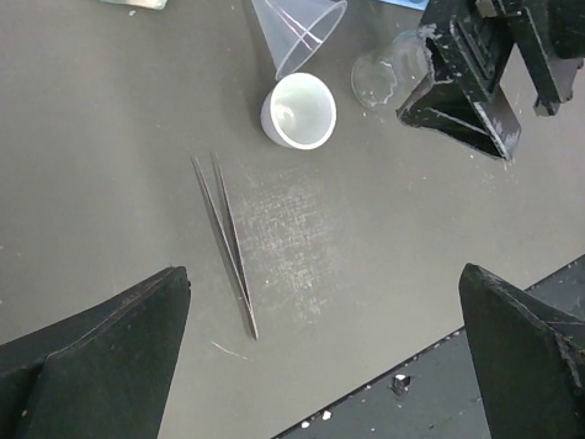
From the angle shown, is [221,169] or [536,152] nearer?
[221,169]

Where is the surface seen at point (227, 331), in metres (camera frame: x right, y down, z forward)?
(-0.042, 0.072, 0.314)

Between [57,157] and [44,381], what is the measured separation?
22.3 centimetres

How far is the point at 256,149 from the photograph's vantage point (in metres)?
0.321

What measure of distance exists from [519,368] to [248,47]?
0.894ft

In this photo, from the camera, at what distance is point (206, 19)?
306mm

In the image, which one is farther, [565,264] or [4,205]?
[565,264]

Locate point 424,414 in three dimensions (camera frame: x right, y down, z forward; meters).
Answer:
(0.105, 0.156, 0.378)

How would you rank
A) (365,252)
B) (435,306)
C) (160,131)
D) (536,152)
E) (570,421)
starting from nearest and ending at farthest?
(570,421) → (160,131) → (365,252) → (435,306) → (536,152)

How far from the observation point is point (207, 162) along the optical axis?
0.307 m

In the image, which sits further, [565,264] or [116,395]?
[565,264]

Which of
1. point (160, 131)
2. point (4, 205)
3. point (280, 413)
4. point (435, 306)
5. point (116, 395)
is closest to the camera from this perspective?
point (116, 395)

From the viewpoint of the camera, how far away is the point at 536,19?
19.3 centimetres

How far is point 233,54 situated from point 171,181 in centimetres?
9.2

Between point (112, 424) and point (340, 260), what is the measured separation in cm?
25.9

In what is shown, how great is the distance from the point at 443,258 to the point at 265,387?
0.177 meters

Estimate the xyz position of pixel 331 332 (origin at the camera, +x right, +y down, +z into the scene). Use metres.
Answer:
(0.029, 0.081, 0.346)

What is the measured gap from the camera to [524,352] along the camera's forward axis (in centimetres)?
9.8

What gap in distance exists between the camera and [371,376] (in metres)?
0.361

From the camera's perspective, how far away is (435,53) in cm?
20.5

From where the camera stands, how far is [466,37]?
191 mm

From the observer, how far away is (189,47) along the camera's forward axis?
0.301 meters

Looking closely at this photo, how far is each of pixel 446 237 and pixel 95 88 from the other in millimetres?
279
